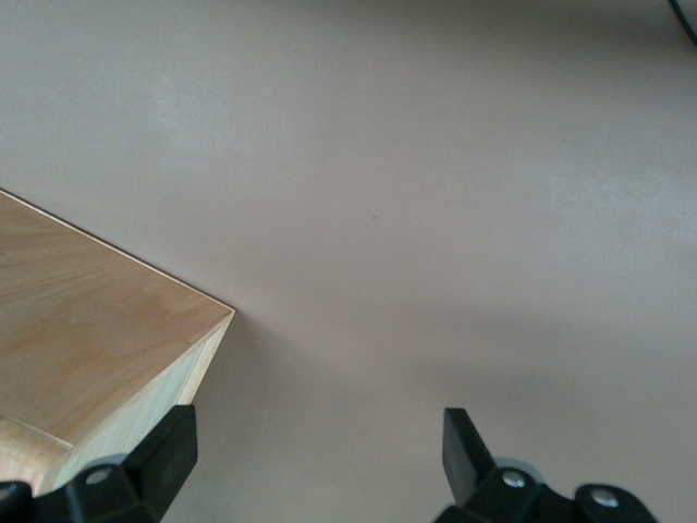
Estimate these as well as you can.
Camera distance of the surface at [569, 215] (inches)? It's 21.0 in away.
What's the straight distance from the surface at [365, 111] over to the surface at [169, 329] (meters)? Looks like 0.342 m.
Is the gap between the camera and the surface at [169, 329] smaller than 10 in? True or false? False
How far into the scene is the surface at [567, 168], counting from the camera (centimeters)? 52.4 cm or so.
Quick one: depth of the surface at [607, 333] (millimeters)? The depth is 558 mm.
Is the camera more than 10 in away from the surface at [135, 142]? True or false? True
